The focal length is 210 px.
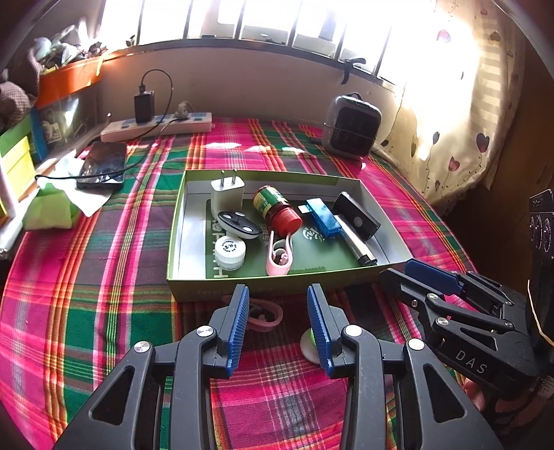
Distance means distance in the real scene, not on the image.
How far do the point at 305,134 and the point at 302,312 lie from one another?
454 millimetres

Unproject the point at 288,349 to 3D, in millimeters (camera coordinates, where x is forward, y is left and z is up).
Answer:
(152, -9, -90)

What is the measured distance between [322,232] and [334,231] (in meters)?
0.015

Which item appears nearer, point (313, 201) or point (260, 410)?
point (260, 410)

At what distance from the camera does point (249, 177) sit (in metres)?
0.250

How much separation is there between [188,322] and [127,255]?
9.6 centimetres

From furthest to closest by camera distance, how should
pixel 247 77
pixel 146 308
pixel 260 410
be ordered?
pixel 247 77
pixel 146 308
pixel 260 410

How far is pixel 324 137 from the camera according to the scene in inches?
16.31

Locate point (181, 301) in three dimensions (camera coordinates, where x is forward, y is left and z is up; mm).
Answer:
(156, 78, -54)

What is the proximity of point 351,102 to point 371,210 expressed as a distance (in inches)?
9.70

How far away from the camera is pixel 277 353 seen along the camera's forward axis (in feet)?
0.485

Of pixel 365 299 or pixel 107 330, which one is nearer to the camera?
pixel 107 330

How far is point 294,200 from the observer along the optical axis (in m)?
0.278

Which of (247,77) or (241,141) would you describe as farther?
(247,77)

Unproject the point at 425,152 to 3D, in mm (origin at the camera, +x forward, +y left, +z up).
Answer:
(501, -454, 252)

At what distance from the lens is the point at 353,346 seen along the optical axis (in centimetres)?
6.9

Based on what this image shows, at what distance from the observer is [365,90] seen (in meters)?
0.496

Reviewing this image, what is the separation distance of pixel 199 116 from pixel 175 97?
15.3 cm

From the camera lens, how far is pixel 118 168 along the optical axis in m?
0.243

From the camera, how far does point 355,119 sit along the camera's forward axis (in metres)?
0.368

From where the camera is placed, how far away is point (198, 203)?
238mm

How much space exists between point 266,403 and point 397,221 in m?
0.315

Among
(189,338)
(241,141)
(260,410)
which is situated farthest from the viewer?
(241,141)
